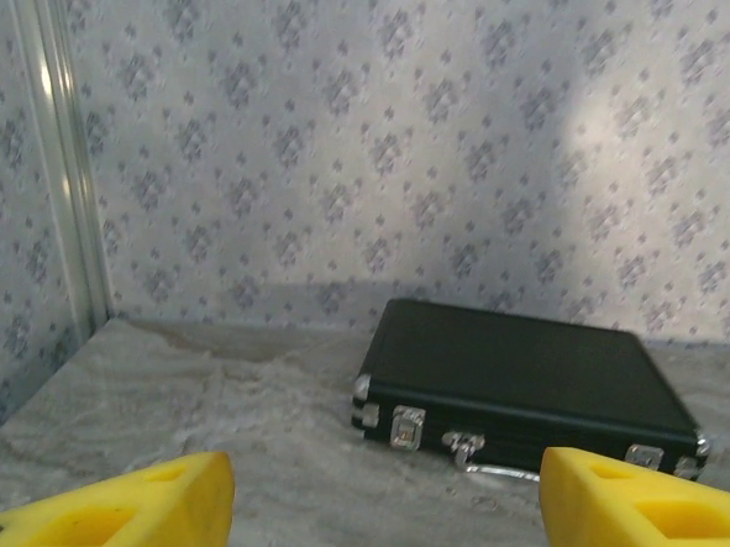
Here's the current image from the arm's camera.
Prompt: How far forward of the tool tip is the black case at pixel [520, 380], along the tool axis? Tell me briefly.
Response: Roughly 0.302 m ahead of the tips.

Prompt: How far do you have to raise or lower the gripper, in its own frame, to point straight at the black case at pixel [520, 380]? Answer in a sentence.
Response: Go 0.193 m down.

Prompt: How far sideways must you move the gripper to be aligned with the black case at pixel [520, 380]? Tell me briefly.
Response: Looks like 0.127 m right.

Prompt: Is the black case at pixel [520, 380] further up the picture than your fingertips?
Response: Yes.

